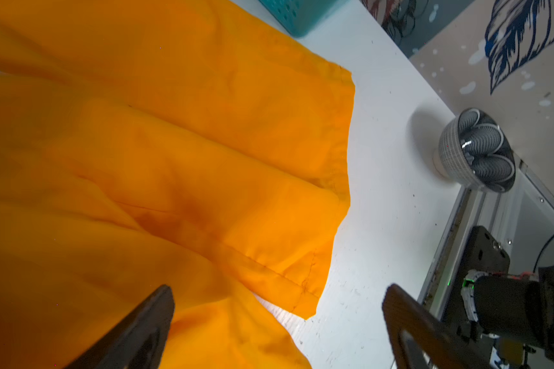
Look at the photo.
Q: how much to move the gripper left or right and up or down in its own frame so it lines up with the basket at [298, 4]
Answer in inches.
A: Right by 1.2 in, up by 5.4 in.
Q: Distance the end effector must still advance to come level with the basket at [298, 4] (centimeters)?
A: 24.7 cm.
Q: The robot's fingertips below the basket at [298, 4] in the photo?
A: Yes.
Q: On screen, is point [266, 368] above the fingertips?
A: No.
